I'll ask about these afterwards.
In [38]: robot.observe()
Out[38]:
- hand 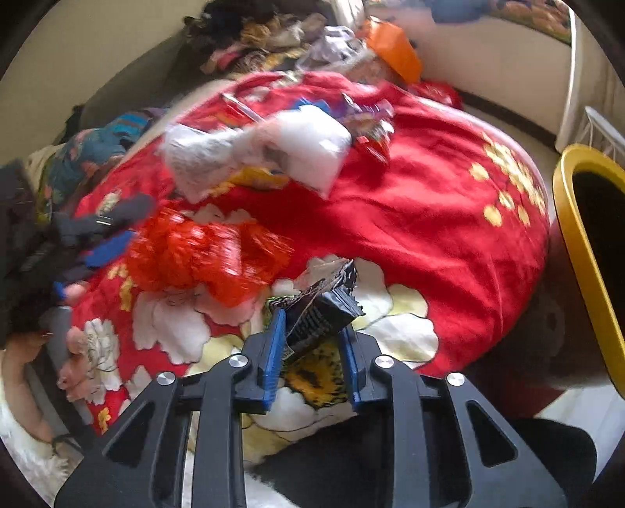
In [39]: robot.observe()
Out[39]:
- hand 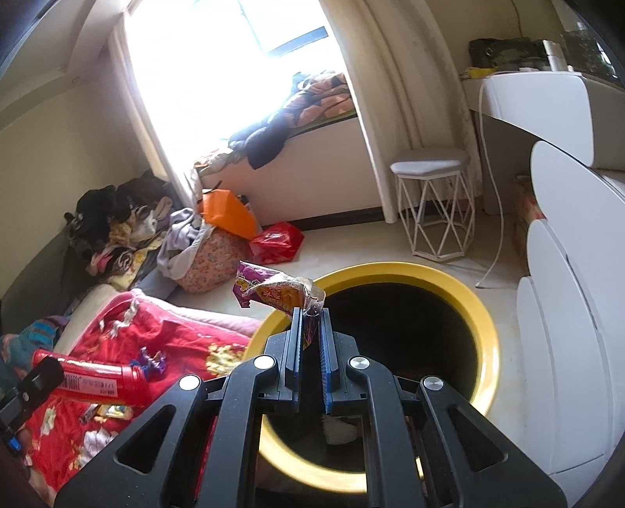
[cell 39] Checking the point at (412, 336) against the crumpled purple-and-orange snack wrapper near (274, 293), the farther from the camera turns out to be the point at (412, 336).
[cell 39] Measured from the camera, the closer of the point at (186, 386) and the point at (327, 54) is the point at (186, 386).
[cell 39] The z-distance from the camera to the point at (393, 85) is 83.1 cm.
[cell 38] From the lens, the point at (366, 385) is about 6.9 cm away.
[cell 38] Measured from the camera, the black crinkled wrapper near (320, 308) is 9.5 cm away.
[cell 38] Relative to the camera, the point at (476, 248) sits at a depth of 12.6 cm.
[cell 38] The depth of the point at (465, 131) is 17.5 cm.
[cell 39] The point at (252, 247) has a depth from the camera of 153.4 cm.
